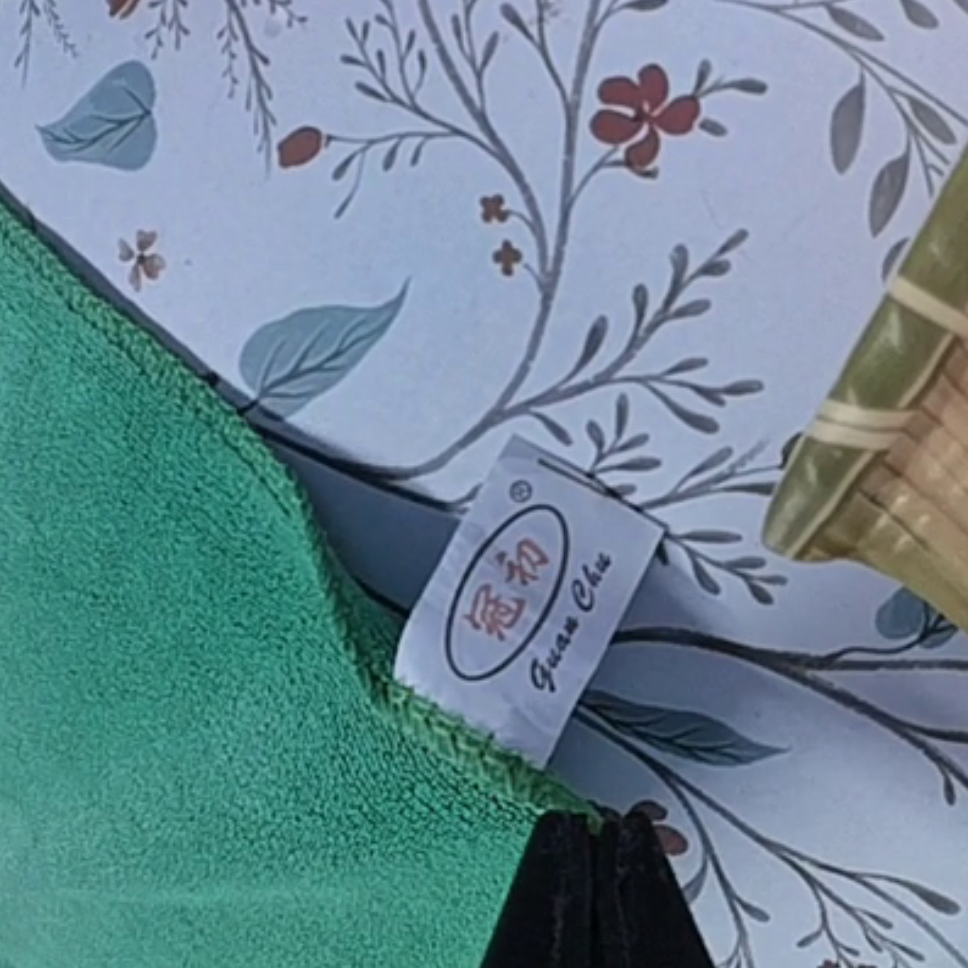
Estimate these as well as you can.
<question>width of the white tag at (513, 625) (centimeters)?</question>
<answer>Maybe 2.4 centimeters.</answer>
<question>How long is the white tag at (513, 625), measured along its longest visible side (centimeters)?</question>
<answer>It measures roughly 3.5 centimeters.</answer>
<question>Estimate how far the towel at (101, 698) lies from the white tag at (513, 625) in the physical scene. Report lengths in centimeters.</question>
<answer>They're about 11.2 centimeters apart.</answer>
